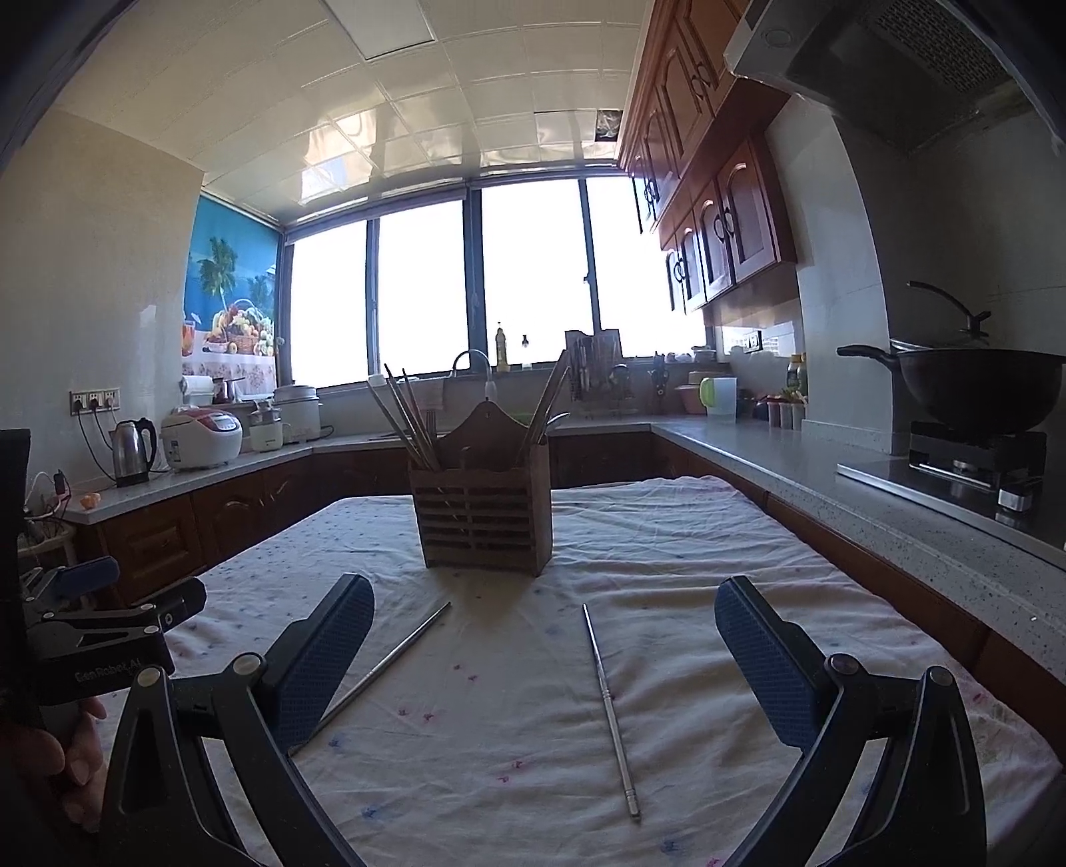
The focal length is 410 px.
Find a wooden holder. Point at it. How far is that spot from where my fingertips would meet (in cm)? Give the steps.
Where the fingertips would meet: at (545, 571), depth ≈ 12.9 cm
Wooden holder: at (483, 519), depth ≈ 42.9 cm
Ahead = object depth − fingertip depth = 42.9 − 12.9 = 30.0 cm
Right of the fingertips ≈ -6.3 cm
Down from the fingertips ≈ 2.8 cm
Straight-line distance = √(ahead² + right² + down²) = √(30.0² + (-6.3)² + 2.8²) = 30.8 cm
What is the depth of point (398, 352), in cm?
226.7
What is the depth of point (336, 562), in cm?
46.4
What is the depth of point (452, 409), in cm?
205.9
